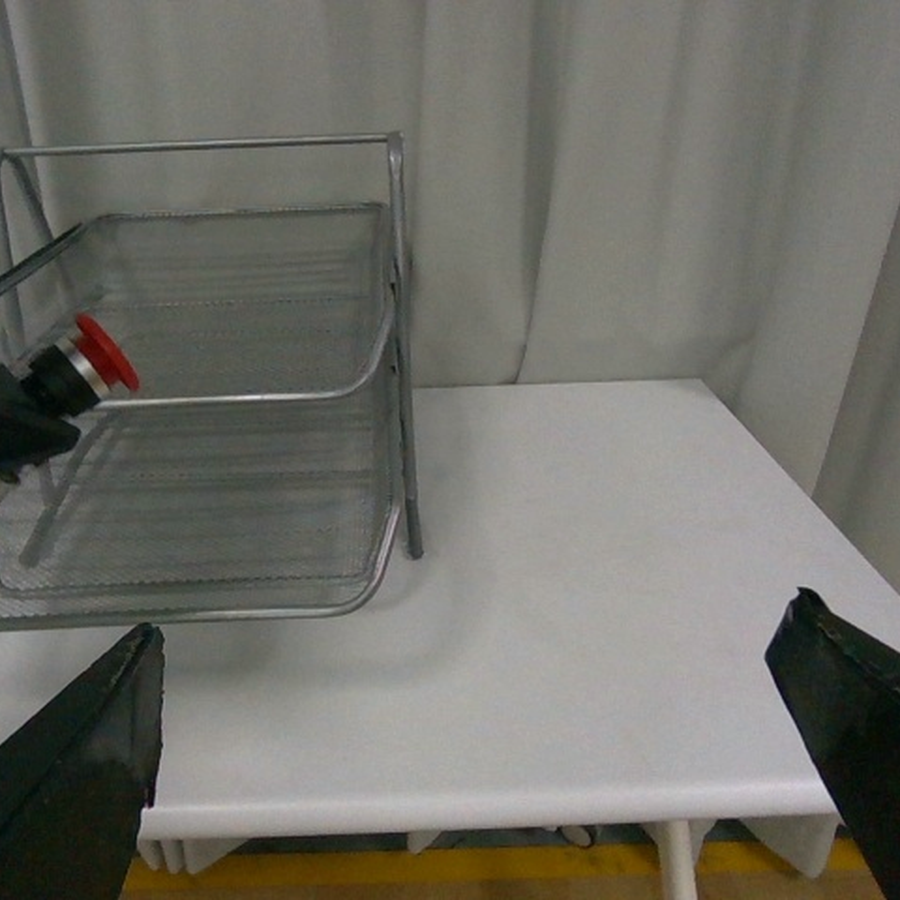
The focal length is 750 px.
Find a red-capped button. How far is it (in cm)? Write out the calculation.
Position in the image: (96, 345)
Edge pixels: (75, 320), (134, 391)
Size in pixels = sqrt((134 - 75)^2 + (391 - 320)^2) = 92 px
Physical size: about 3.7 cm
Depth = focal length * physical size / size in pixels = 750 * 3.7 / 92 = 30.2 cm
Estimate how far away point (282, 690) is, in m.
0.43
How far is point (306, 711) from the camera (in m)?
0.42
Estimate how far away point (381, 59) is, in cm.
59.0
